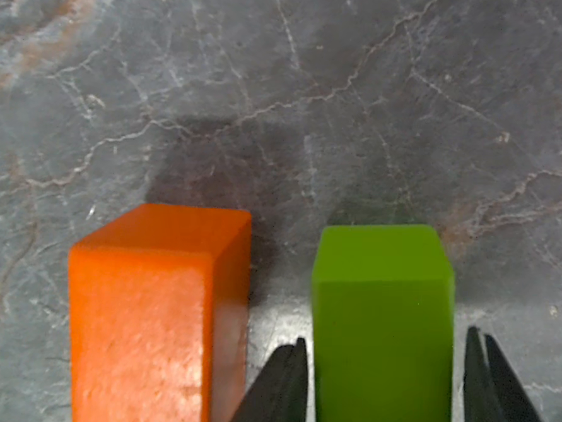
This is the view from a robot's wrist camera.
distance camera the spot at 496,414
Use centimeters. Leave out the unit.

7.5

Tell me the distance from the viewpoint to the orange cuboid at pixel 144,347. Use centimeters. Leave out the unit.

10.1

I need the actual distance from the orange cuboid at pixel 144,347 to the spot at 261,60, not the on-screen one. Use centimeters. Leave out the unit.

6.7

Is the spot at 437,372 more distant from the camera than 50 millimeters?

Yes.

